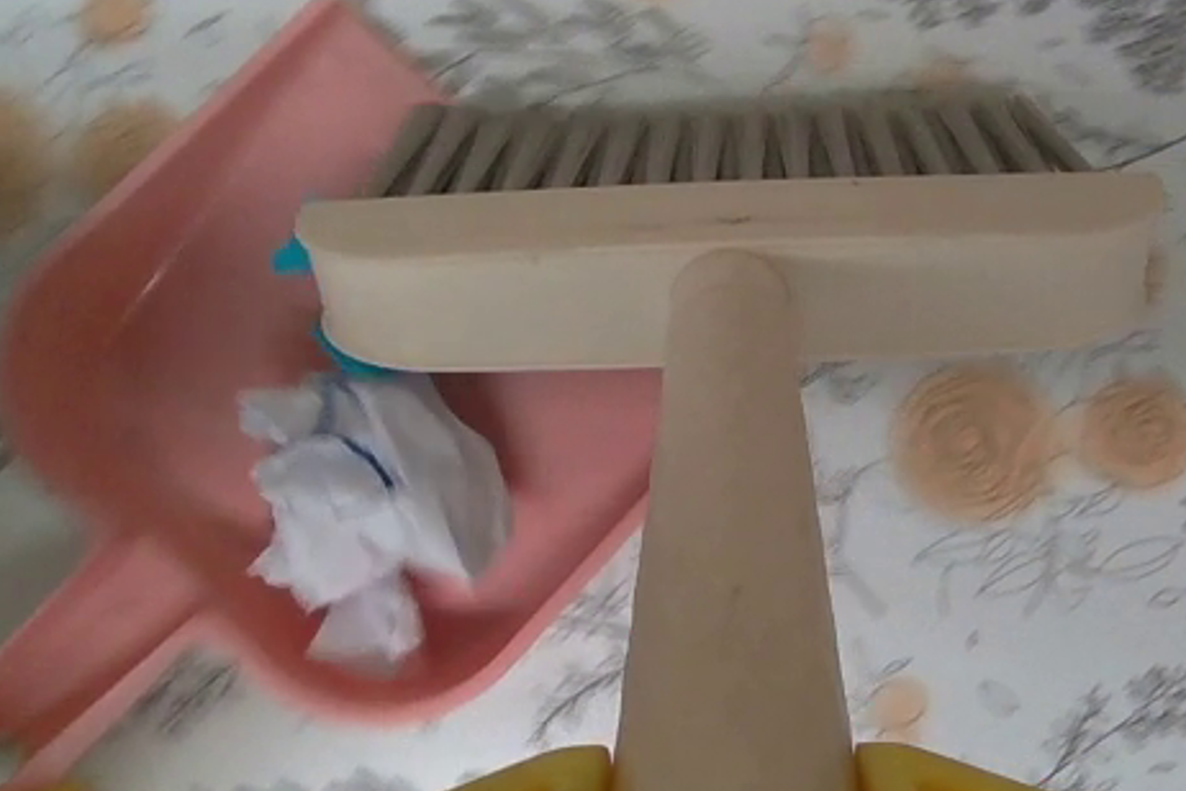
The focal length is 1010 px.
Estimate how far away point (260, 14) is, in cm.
25.3
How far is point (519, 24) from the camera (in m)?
0.252
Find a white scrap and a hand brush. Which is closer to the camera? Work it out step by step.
White scrap: pixel (365, 504), depth ≈ 22.6 cm
Hand brush: pixel (738, 270), depth ≈ 16.4 cm
Compare the depths: 16.4 < 22.6
Closer to the camera: hand brush
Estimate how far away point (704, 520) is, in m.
0.112
